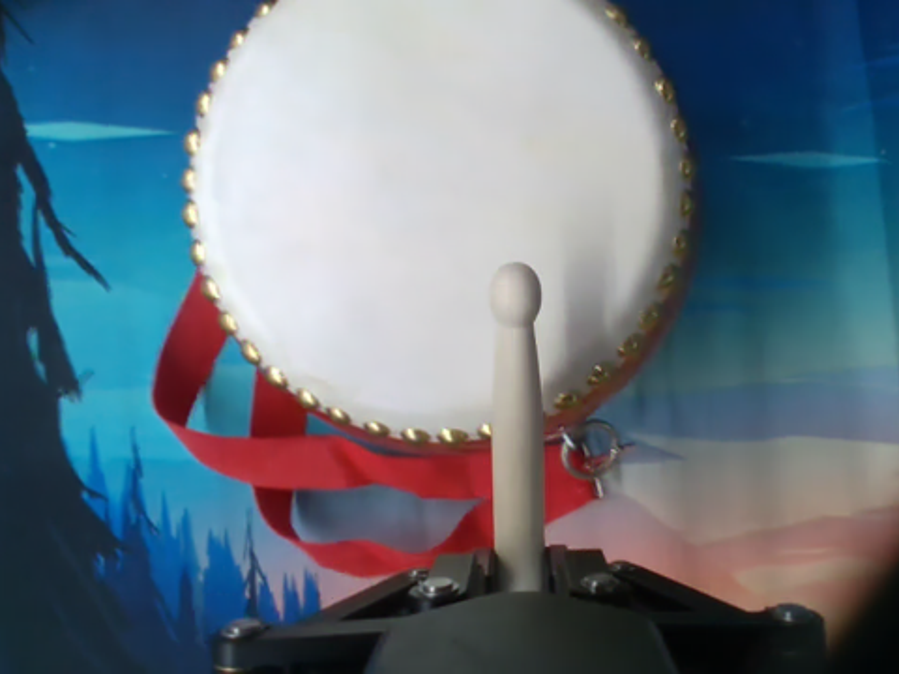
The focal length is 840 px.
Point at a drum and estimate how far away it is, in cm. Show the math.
Position in the image: (435, 141)
Opposite edges: (190, 225), (690, 225)
Span in pixels = 690 - 190 = 500 px
Actual span ≈ 16.3 cm
Depth = focal length × actual span / span in pixels = 840 × 16.3 / 500 = 27.4 cm
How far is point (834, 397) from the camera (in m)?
0.377
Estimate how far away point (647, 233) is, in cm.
26.8
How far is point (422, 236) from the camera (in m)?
0.269
